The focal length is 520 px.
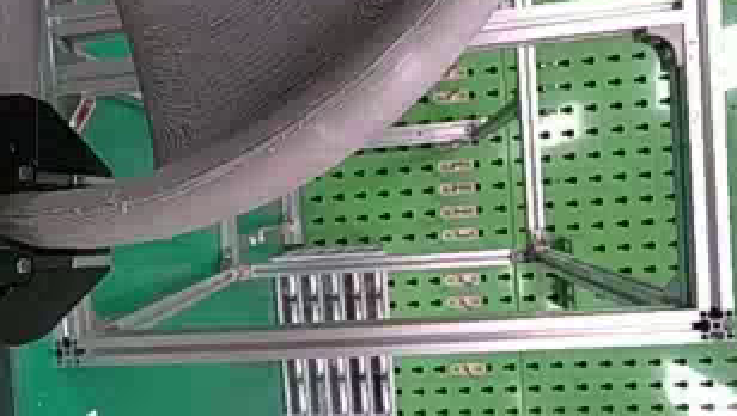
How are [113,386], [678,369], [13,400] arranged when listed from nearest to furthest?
[13,400]
[113,386]
[678,369]

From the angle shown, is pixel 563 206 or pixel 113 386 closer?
pixel 113 386

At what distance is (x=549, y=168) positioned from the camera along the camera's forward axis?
1.147 metres

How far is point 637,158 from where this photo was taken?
1140 millimetres

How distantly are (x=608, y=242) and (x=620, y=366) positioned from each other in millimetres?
270

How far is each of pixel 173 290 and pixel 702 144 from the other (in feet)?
1.604

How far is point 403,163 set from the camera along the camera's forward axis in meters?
1.160

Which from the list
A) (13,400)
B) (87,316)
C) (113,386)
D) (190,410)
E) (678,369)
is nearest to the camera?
(13,400)

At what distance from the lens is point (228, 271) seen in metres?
0.690

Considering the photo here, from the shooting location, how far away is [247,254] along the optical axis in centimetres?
78.1

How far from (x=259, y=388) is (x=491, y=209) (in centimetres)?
61.8

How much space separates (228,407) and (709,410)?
1.027m

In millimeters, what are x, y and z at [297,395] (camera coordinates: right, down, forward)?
(-143, 377, 1019)

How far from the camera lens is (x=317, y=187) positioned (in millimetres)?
1167

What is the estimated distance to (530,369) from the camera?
3.800ft

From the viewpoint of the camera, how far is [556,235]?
1150 mm

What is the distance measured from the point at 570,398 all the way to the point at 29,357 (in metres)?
1.113

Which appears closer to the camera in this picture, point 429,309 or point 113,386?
point 113,386

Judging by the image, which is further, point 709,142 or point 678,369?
point 678,369

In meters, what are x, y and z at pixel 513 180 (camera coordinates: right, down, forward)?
(0.308, -0.059, 1.151)

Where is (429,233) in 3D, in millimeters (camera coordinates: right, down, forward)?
(131, 56, 1160)

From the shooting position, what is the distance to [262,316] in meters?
0.932

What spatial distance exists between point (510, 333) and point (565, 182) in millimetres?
890
